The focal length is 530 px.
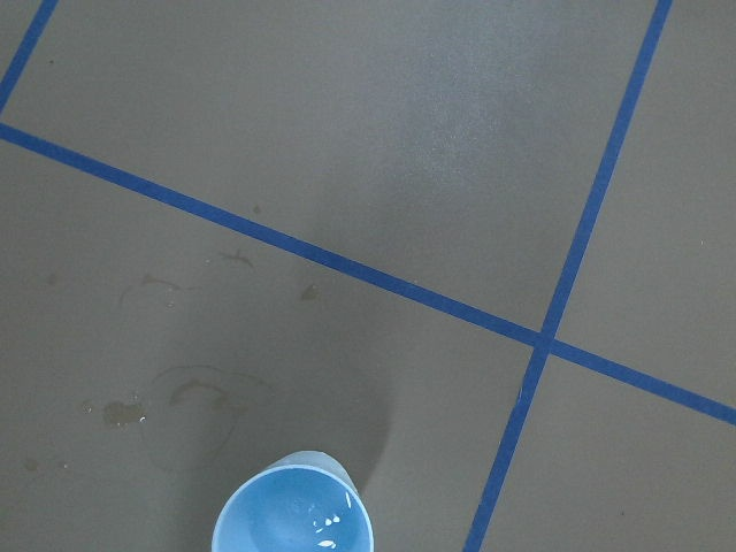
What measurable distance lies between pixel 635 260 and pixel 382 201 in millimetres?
174

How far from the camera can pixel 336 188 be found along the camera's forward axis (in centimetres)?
35.5

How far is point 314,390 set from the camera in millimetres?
341

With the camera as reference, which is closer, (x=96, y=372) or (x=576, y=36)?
(x=96, y=372)

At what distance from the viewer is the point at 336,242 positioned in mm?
351

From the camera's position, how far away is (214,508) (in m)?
0.332

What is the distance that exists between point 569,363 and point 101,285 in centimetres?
30.9

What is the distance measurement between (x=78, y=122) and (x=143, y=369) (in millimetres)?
171

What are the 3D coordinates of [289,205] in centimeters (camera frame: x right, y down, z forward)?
(-5.3, -4.6, 35.3)

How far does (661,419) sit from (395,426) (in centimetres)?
17.4

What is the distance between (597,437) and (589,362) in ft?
0.157

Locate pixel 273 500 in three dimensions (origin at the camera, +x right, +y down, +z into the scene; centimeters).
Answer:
(-5.8, 13.7, 32.1)

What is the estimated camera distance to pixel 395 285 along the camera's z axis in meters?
0.349

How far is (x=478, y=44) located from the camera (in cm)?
36.9

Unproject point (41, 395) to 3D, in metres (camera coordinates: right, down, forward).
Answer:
(-0.207, 0.077, 0.336)

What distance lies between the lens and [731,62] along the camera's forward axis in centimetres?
37.3

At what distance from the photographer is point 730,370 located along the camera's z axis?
35.0 cm

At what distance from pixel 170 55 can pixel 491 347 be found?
292mm

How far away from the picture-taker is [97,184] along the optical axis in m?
0.351

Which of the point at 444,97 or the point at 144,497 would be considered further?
the point at 444,97

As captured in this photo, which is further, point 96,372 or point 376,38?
point 376,38
